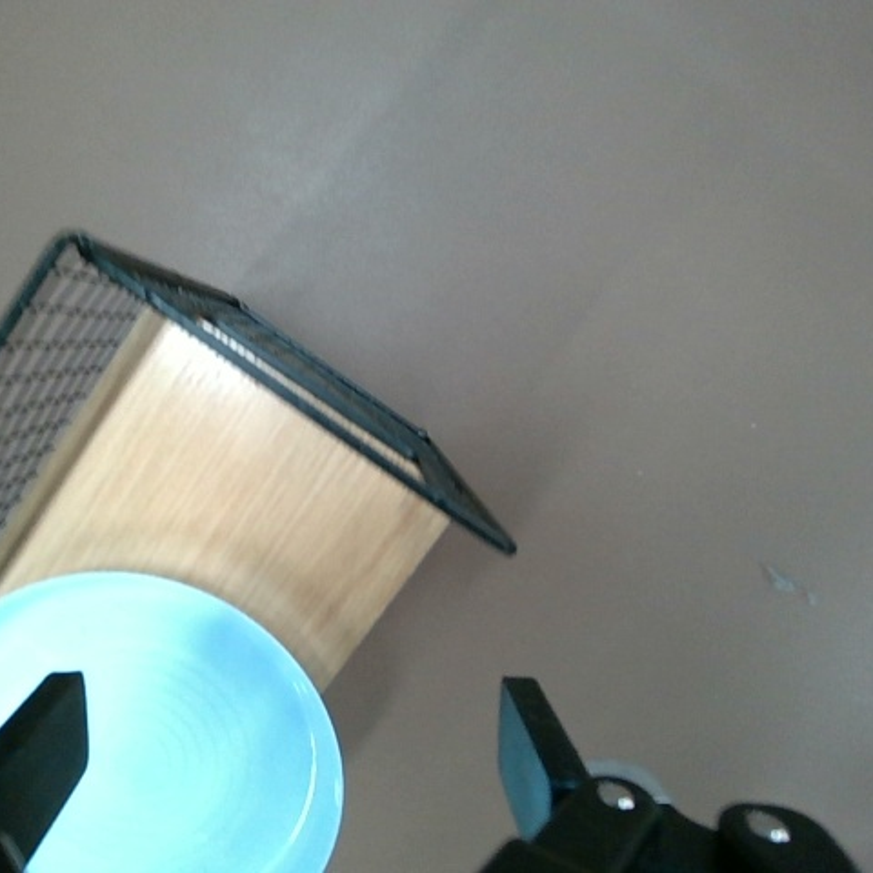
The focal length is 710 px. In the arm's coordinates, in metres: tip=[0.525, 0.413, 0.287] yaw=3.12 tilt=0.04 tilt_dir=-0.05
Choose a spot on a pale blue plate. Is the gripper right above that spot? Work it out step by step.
Pale blue plate: pixel (215, 768)
Spot straight below the gripper: (332, 543)
Error right in the picture: about -0.054 m
Error up in the picture: about -0.101 m
Picture right, in the arm's axes = (cos(yaw), sin(yaw)) = (cos(3.12), sin(3.12)) = (-1.000, 0.022)
Picture up, in the arm's axes = (-sin(yaw), cos(yaw)) = (-0.022, -1.000)
Move = error right * picture right + error up * picture up = -0.054 * (-1.000, 0.022) + (-0.101) * (-0.022, -1.000) = (0.056, 0.100) m
Goal = tip + move = (0.525, 0.413) + (0.056, 0.100) = (0.581, 0.513) m
Length of the move = sqrt(0.056^2 + 0.100^2) = 0.115 m
Lined up (within 0.02 m)? 0.115 >= 0.02, so no
